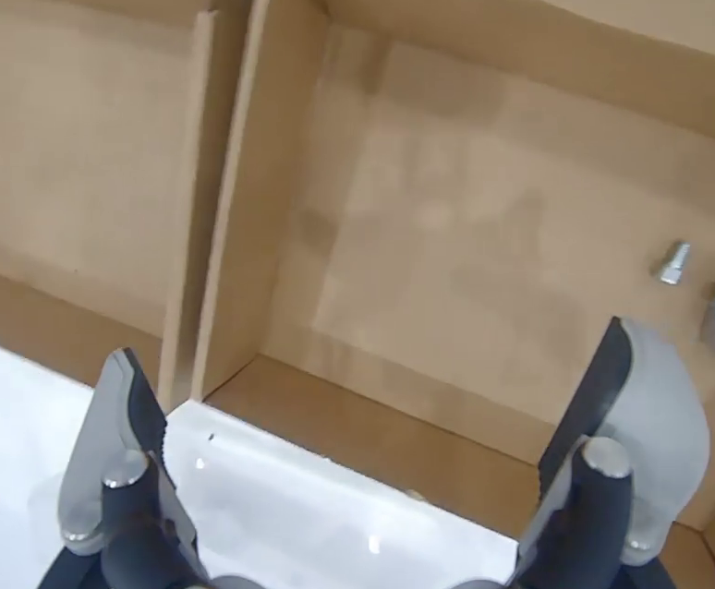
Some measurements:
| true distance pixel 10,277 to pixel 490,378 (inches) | 14.4 |
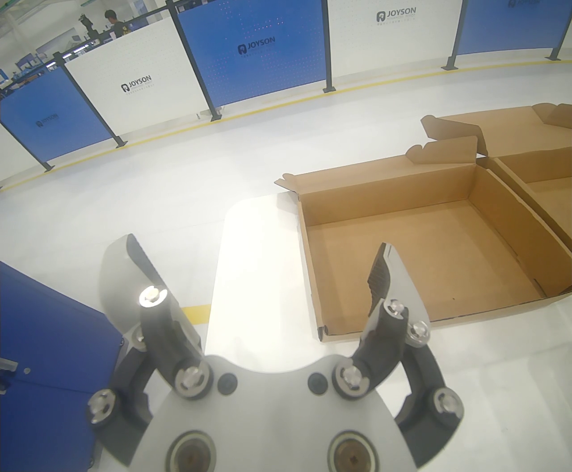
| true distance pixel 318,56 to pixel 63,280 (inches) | 129.7 |
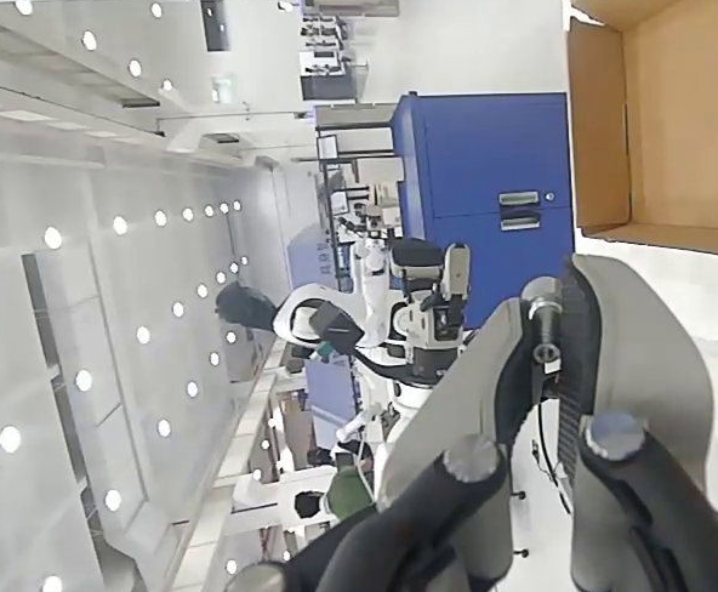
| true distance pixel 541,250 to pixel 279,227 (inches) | 224.6 |
